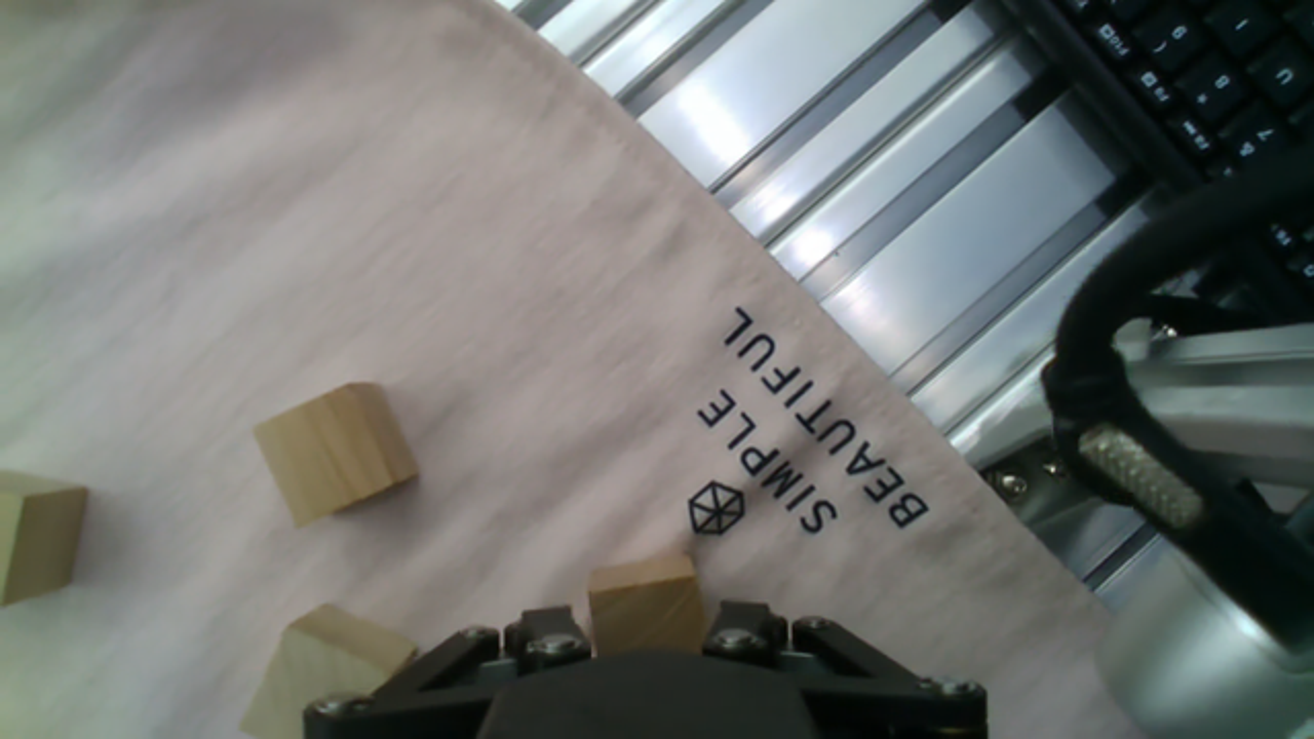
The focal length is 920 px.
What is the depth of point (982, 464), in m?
0.27
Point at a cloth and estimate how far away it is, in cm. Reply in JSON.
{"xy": [335, 196], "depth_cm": 27.8}
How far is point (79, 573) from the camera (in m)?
0.27
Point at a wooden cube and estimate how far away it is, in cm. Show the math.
Location: (44, 503)
Edges: (44, 479), (44, 592)
Span in the image = 592 - 479 = 113 px
Physical span ≈ 3.1 cm
Depth = focal length · physical span / span in the image = 920 · 3.1 / 113 = 25.2 cm
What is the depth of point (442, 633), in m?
0.28
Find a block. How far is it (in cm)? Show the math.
Location: (335, 450)
Edges: (275, 478), (397, 423)
Span in the image = √((397 - 275)² + (478 - 423)²) = 134 px
Physical span ≈ 3.6 cm
Depth = focal length · physical span / span in the image = 920 · 3.6 / 134 = 24.7 cm
